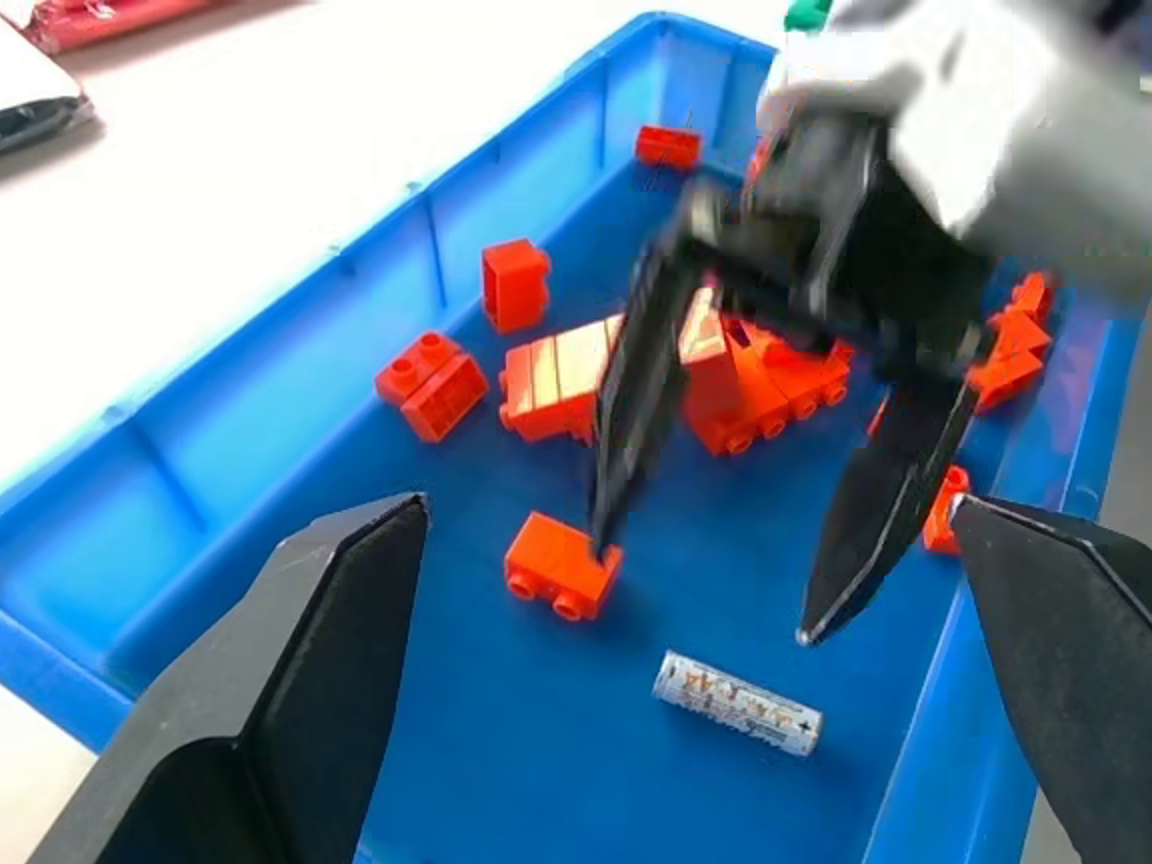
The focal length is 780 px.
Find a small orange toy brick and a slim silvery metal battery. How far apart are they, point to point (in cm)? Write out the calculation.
Small orange toy brick: pixel (563, 567), depth ≈ 21.1 cm
Slim silvery metal battery: pixel (735, 705), depth ≈ 19.8 cm
Offset across the image ≈ 5.6 cm
Depth offset = 21.1 - 19.8 = 1.3 cm
Distance = sqrt(offset across the image^2 + depth offset^2) = sqrt(5.6^2 + 1.3^2) = 5.7 cm
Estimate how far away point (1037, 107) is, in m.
0.090
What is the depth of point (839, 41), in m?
0.143
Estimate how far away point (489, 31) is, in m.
0.409
